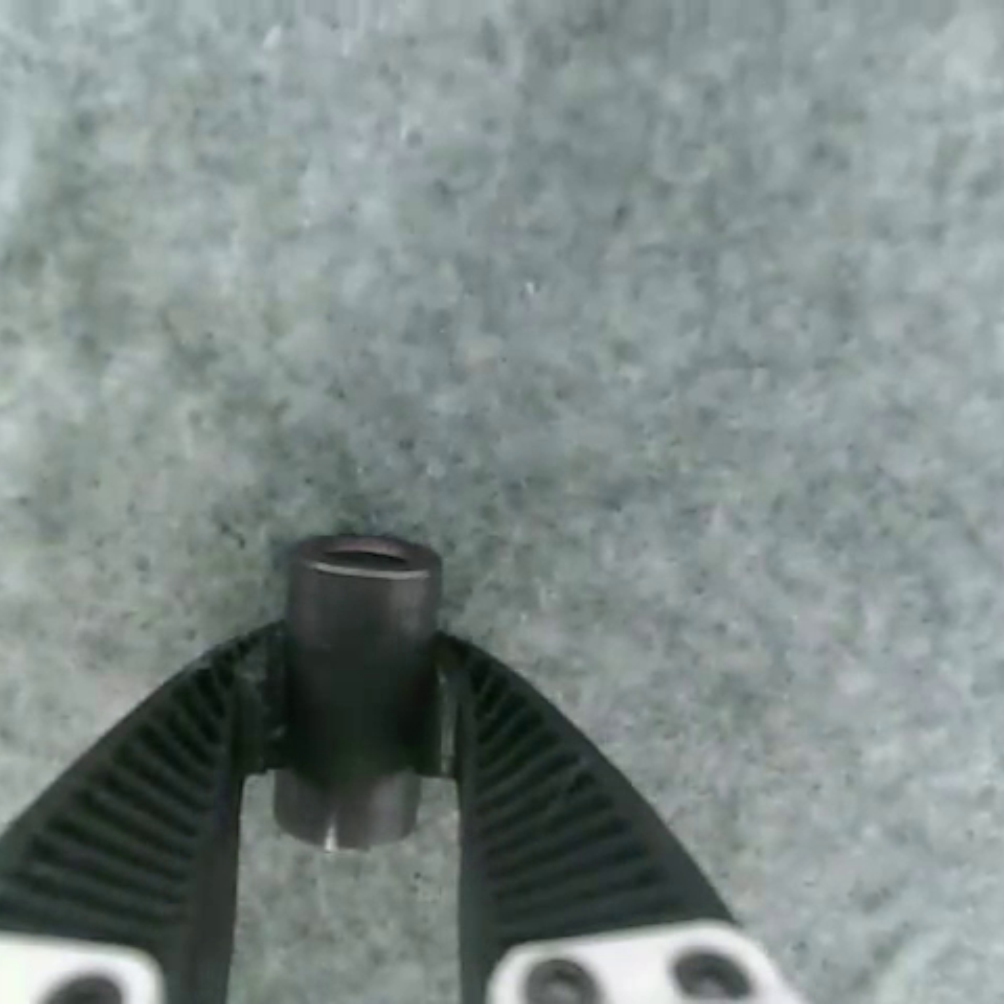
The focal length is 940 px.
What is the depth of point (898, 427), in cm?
11.6
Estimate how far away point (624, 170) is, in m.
0.11
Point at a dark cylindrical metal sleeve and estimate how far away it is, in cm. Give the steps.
Pixel: (362, 605)
Opposite edges: (349, 847), (368, 538)
Size in pixels = √((368 - 349)² + (847 - 538)²) = 310 px
True size ≈ 3.7 cm
Distance = focal length × true size / size in pixels = 940 × 3.7 / 310 = 11.2 cm
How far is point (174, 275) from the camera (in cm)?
11.1
